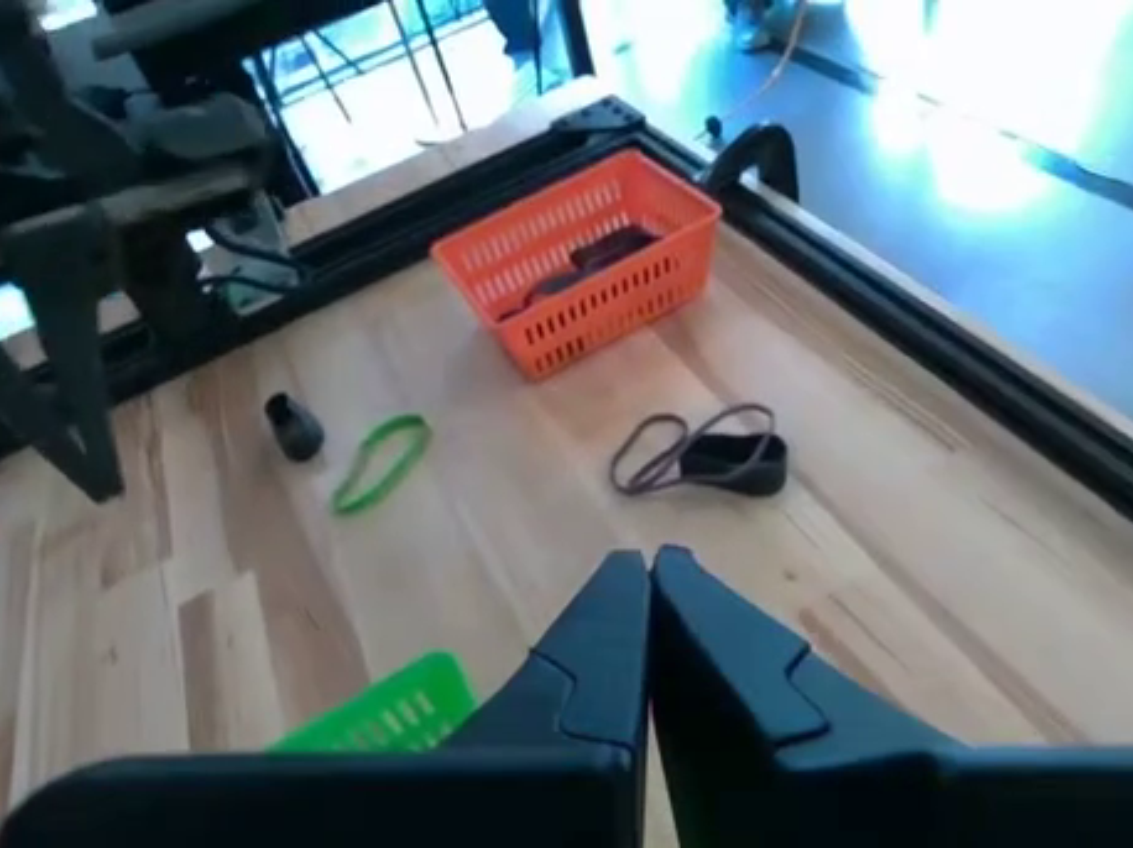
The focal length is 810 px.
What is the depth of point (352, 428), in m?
0.50
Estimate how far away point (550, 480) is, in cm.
42.7
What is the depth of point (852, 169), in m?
2.11
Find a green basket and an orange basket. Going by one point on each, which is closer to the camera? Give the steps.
Green basket: at (409, 708), depth ≈ 30.7 cm
Orange basket: at (503, 255), depth ≈ 52.7 cm
Compare the depths: 30.7 < 52.7
Closer to the camera: green basket
